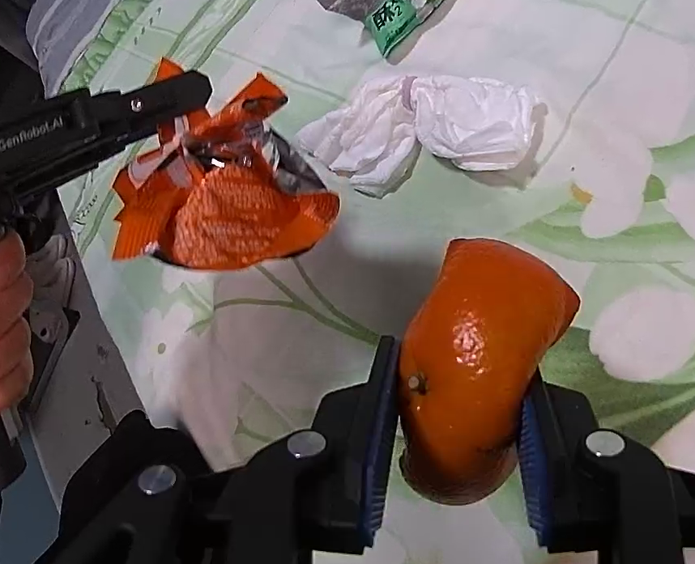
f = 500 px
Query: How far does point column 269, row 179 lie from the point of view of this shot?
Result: 18.1cm.
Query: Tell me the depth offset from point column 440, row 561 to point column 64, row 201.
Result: 35.4cm.
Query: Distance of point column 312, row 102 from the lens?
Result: 34.1cm.
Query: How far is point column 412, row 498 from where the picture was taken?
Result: 22.3cm.
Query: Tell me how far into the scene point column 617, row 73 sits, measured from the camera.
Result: 22.2cm.
